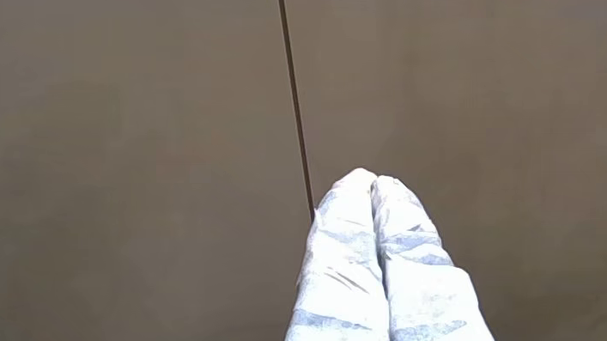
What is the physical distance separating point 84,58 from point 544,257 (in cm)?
58.4

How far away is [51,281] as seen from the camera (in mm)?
652

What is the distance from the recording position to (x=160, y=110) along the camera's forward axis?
0.543 m

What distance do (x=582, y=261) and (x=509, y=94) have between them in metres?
0.297

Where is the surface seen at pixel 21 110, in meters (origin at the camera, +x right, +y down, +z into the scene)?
(-0.260, -0.054, 0.528)

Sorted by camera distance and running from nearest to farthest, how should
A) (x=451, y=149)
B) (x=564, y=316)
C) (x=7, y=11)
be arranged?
(x=7, y=11) < (x=451, y=149) < (x=564, y=316)

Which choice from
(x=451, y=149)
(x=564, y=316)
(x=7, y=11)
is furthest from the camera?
(x=564, y=316)

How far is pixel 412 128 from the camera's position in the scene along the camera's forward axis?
58.2 cm

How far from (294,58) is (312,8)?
48 mm

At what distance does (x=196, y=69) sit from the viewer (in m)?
0.523

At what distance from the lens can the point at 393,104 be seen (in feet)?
1.850

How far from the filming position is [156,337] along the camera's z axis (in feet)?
2.388

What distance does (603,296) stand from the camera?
2.527 ft

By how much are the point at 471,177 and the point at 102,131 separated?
392mm

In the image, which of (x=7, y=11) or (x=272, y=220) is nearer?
(x=7, y=11)

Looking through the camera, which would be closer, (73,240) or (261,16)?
(261,16)

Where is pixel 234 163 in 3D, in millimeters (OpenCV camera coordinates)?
(-71, -6, 586)

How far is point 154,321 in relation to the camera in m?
0.709

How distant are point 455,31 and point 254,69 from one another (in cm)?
18.9

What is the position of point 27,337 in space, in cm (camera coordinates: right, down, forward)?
(-35.2, 21.4, 70.5)

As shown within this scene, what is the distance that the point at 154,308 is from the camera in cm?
69.7

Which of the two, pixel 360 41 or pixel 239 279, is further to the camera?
pixel 239 279

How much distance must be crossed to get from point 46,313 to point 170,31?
0.403 meters
